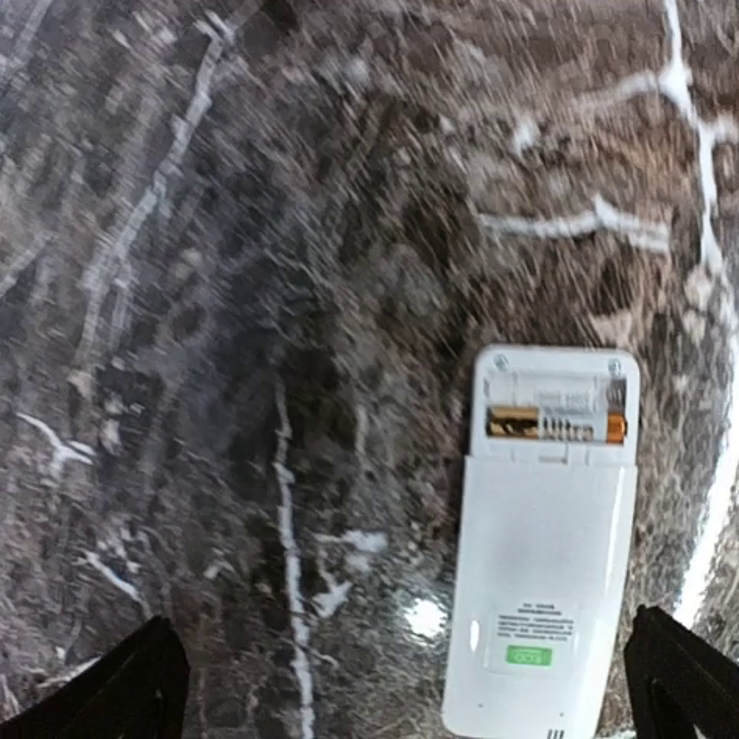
The gripper should point straight at the green label. How far must it move in each in-plane direction in cm? Roughly is fine. Use a full sentence.
To point right at the green label, I need to shift 4 cm right and 6 cm down.
